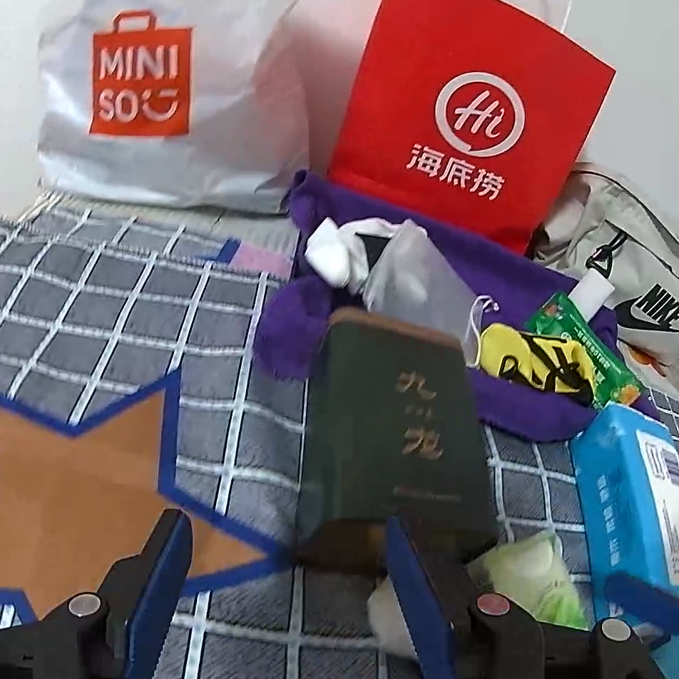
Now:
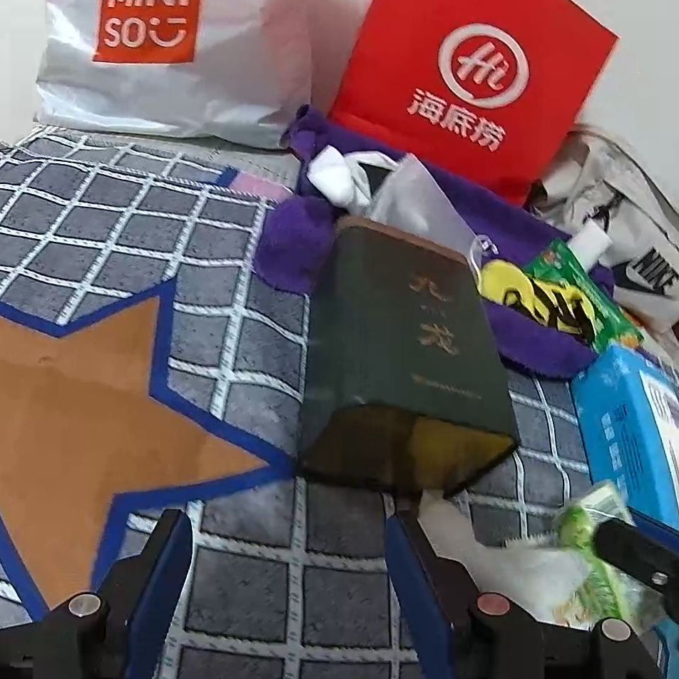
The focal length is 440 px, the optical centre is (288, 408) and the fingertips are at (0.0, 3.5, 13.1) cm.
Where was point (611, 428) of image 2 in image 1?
[606, 490]
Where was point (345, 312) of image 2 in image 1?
[334, 421]
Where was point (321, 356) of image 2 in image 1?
[317, 447]
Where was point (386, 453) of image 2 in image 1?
[376, 545]
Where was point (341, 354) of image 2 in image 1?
[331, 458]
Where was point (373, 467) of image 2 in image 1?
[363, 556]
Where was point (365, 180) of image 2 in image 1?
[363, 252]
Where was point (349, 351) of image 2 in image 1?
[338, 458]
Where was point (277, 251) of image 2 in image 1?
[274, 342]
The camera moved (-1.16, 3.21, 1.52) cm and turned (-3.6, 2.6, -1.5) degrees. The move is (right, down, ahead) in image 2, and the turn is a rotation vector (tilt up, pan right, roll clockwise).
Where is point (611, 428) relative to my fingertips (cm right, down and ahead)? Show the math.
Same point in image 1: (606, 490)
Lens distortion: significant, but it mostly cancels in the depth
Corrected for the turn = (606, 490) rotated by (3.6, -2.6, 1.5) degrees = (572, 467)
Disparity in x = 572 - 611 = -39 px
Pixels from centre = 572 - 288 = 284 px
Depth = (focal length * move right - pixels from centre * move ahead) / disparity = (440 * (-1.16) - 284 * 1.52) / (-39) = (-510.4 - 431.68) / (-39) = -942.08 / (-39) = 24.2 cm
Right of the camera ~ 22.2 cm
Down from the camera ~ 1.4 cm
Offset = (right, down, depth) - fingertips = (22.2, 1.4, 24.2) - (0.0, 3.5, 13.1) = (22.2, -2.1, 11.1) cm
If I closed now, would that point be between the fingertips? no
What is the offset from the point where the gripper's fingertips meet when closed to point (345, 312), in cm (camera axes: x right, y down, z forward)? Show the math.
Same point in image 1: (334, 421)
Lens distortion: small
Corrected for the turn = (334, 421) rotated by (3.6, -2.6, 1.5) degrees = (314, 394)
Disparity in y = 394 - 312 = 82 px
Pixels from centre = 394 - 408 = -14 px
Depth = (focal length * move down - pixels from centre * move ahead) / disparity = (440 * 3.21 - (-14) * 1.52) / 82 = (1412.4 - (-21.28)) / 82 = 1433.68 / 82 = 17.5 cm
Right of the camera = (x - centre x) * depth / focal length = (345 - 288) * 17.5 / 440 = 2.3 cm
Down from the camera = (y - centre y) * depth / focal length = (312 - 408) * 17.5 / 440 = -3.8 cm
Offset = (right, down, depth) - fingertips = (2.3, -3.8, 17.5) - (0.0, 3.5, 13.1) = (2.3, -7.3, 4.4) cm
If I closed now, would that point be between the fingertips? no
